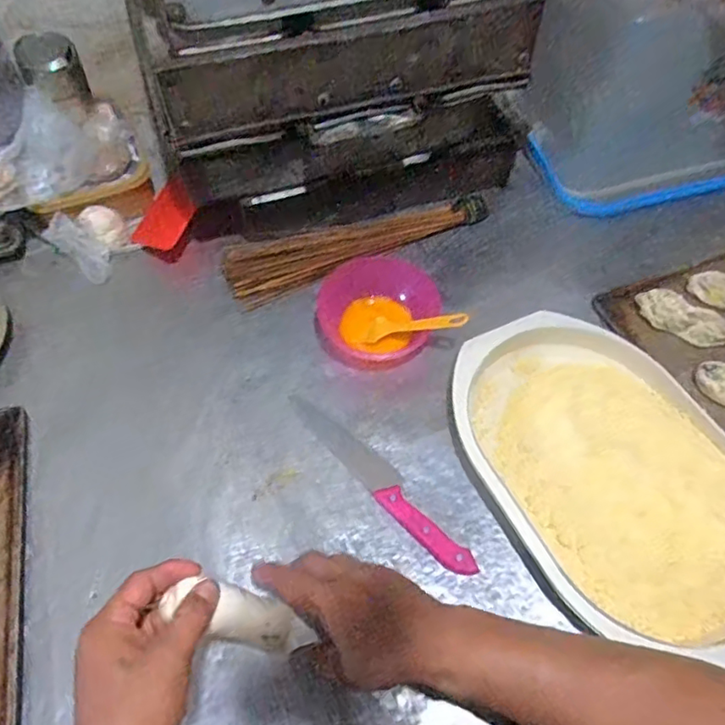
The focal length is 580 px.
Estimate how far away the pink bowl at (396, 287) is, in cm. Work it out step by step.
Edges: (314, 311), (443, 311)
True span parallel to the image plane ≈ 15.2 cm
Span in the image = 443 − 314 = 129 px
Depth = focal length × true span ÷ span in the image = 580 × 15.2 ÷ 129 = 68.3 cm
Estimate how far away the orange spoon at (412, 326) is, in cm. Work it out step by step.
Edges: (366, 335), (469, 315)
True span parallel to the image plane ≈ 11.9 cm
Span in the image = √((469 − 366)² + (335 − 315)²) = 105 px
Depth = focal length × true span ÷ span in the image = 580 × 11.9 ÷ 105 = 65.7 cm
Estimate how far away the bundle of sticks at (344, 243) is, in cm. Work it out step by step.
Edges: (224, 274), (485, 218)
True span parallel to the image plane ≈ 36.1 cm
Span in the image = √((485 − 224)² + (274 − 218)²) = 267 px
Depth = focal length × true span ÷ span in the image = 580 × 36.1 ÷ 267 = 78.4 cm
